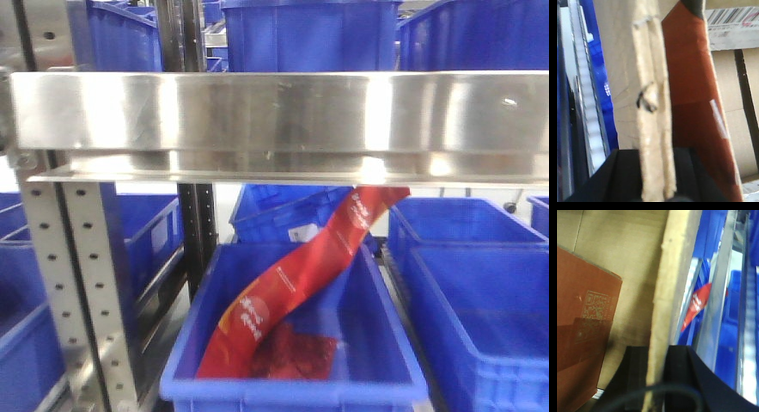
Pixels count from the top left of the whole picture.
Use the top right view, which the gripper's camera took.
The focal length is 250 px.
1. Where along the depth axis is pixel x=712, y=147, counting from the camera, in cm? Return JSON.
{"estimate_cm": 12.4}
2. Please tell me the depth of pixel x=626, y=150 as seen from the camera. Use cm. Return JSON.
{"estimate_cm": 9.9}
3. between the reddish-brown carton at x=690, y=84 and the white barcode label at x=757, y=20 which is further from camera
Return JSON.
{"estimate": "white barcode label"}
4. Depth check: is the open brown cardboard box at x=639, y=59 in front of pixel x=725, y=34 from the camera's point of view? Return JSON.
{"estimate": true}
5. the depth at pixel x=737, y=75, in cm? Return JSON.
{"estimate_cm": 29.9}
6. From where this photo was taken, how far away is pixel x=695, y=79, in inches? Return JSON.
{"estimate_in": 5.0}
